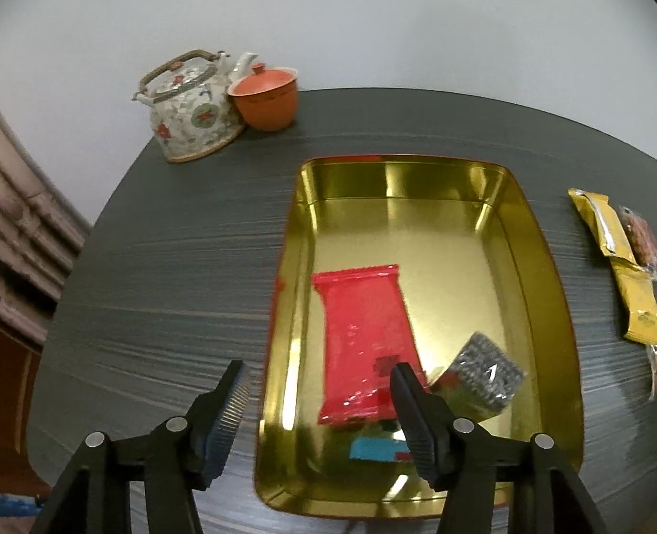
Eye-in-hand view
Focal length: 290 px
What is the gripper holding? The gripper's jaws are open and don't appear to be holding anything.
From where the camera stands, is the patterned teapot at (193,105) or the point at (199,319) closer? The closer one is the point at (199,319).
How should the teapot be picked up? Lift it gently by its top handle, keeping it upright so the lid stays on.
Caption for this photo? A robot gripper reaches over a dark table set with a shiny gold tray, small packets and a teapot.
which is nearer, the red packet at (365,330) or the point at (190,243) It looks like the red packet at (365,330) is nearer.
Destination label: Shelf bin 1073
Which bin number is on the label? The label says shelf bin 1073.
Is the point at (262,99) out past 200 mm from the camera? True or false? true
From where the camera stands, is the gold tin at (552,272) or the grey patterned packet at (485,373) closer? The grey patterned packet is nearer.
